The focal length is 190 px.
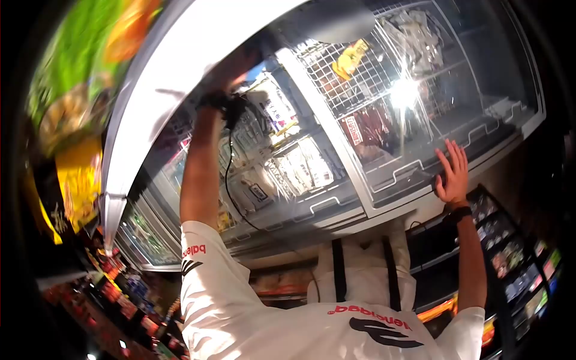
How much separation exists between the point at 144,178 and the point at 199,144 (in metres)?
0.71

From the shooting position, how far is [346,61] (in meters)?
0.55

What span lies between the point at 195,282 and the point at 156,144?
0.99 m

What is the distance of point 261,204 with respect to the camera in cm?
81.2

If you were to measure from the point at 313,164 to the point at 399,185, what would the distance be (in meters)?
0.28

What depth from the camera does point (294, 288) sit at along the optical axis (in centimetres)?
151.0

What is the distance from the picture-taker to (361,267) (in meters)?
0.49

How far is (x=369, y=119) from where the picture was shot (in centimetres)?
60.5

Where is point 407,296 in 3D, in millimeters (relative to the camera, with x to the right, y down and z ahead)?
(326, 347, 378)

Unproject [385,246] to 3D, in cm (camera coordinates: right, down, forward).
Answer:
(31.9, 24.7, 56.5)

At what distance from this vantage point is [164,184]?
0.76 m

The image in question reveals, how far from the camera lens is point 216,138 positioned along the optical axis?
0.956 feet

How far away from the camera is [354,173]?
16.31 inches

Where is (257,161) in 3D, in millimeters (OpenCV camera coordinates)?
(-148, -58, 707)

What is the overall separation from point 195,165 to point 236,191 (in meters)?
0.56

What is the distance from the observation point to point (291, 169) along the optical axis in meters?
0.65
